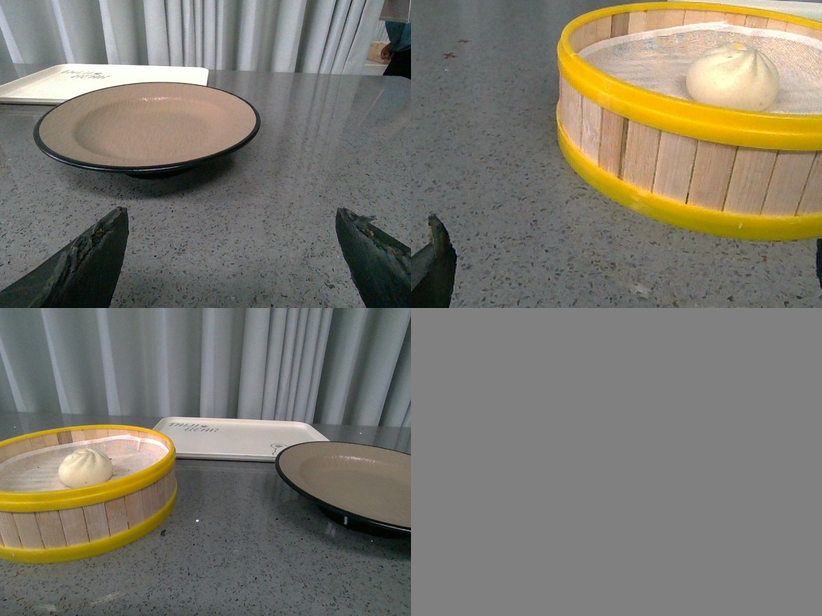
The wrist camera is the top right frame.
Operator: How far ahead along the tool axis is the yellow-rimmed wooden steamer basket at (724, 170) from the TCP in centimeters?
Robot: ~9.3 centimetres
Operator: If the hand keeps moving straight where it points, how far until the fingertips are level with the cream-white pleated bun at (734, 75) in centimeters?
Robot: ~17.5 centimetres
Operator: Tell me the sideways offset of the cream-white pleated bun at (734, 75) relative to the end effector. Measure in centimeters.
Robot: 7.7 centimetres to the right
